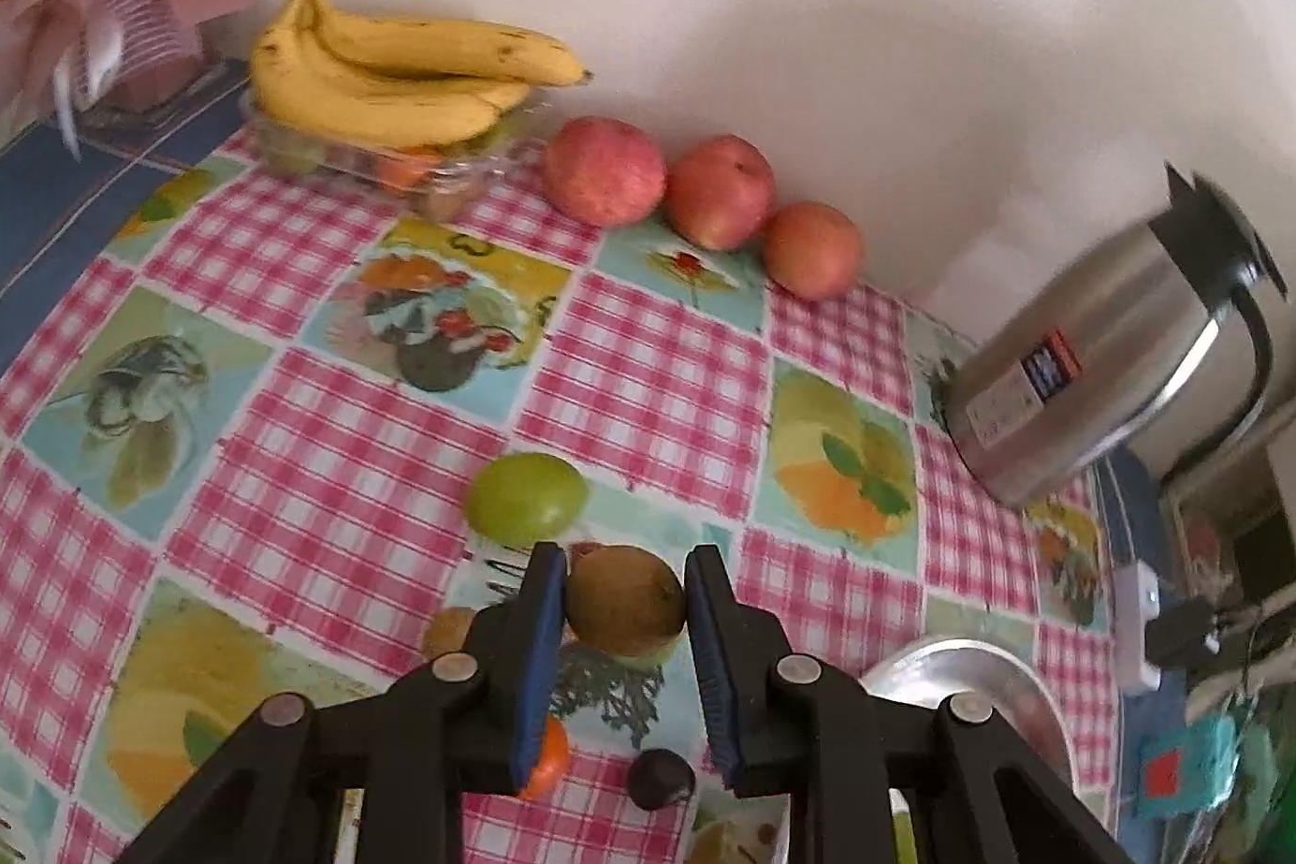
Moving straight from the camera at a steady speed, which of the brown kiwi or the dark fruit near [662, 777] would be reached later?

the dark fruit

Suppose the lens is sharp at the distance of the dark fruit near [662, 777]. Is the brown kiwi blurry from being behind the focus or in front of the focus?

in front of the focus

